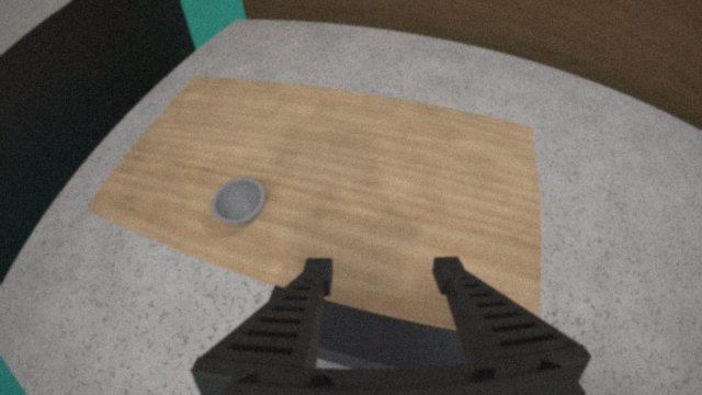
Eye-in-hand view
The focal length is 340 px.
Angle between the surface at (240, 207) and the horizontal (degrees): 0
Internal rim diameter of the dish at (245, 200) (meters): 0.05
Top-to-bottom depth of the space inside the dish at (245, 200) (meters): 0.02
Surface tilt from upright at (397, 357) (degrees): 90
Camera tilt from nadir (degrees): 37
